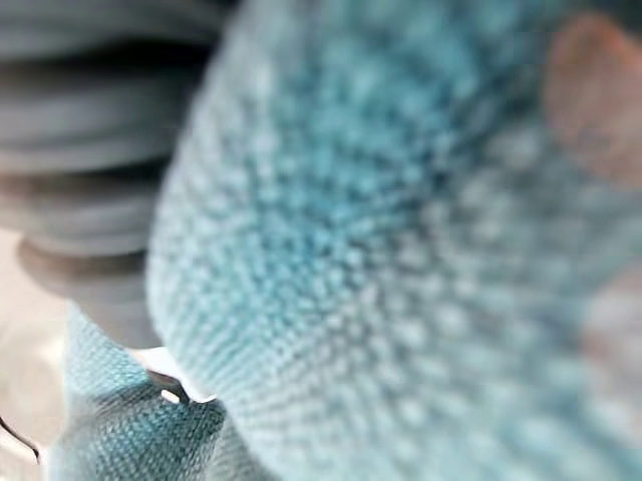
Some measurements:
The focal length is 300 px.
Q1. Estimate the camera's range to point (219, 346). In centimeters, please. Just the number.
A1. 7.6

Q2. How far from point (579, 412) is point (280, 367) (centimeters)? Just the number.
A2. 5.3

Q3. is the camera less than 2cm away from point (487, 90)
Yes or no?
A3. No.

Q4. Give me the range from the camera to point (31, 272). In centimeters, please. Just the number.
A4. 8.6

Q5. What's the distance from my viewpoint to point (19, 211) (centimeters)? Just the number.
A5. 6.5

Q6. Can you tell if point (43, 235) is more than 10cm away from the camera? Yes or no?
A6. No.

